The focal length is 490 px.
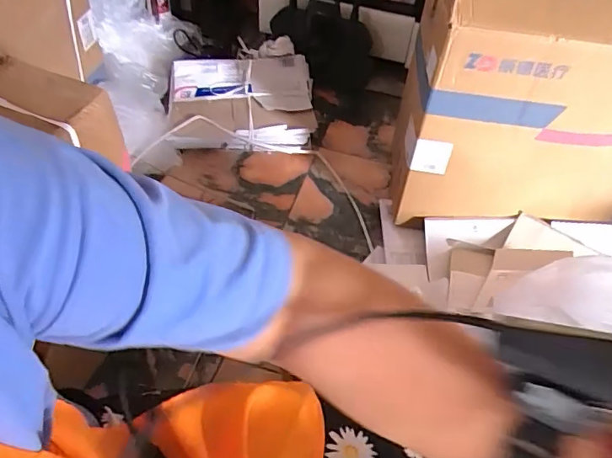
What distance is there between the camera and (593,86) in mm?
998

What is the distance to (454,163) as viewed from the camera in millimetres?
1155

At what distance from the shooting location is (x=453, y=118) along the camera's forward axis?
1.08 meters

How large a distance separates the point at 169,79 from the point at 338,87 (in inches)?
21.71

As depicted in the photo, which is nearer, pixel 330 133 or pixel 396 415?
pixel 396 415

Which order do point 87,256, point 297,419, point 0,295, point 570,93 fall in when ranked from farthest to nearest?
1. point 570,93
2. point 297,419
3. point 87,256
4. point 0,295

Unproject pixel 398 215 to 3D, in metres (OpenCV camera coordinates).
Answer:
(0.243, -0.037, 1.290)

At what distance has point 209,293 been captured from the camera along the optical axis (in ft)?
0.83

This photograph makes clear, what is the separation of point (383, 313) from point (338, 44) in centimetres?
145.7

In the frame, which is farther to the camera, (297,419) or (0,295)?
(297,419)

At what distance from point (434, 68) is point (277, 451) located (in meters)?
0.87

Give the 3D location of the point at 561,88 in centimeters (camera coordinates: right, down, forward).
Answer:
(52.9, -29.0, 101.2)

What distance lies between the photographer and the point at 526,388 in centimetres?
25.7

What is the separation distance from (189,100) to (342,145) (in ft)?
1.62

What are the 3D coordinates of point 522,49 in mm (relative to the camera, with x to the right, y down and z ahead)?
(432, -360, 977)

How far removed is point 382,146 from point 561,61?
2.168 feet

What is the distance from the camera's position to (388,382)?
263 millimetres

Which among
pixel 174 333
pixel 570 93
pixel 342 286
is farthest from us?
pixel 570 93

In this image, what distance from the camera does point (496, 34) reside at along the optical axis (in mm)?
967

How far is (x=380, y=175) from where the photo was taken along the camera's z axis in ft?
4.81

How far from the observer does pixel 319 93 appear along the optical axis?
1.65 meters

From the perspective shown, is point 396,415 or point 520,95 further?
point 520,95

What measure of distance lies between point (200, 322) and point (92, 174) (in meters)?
0.09
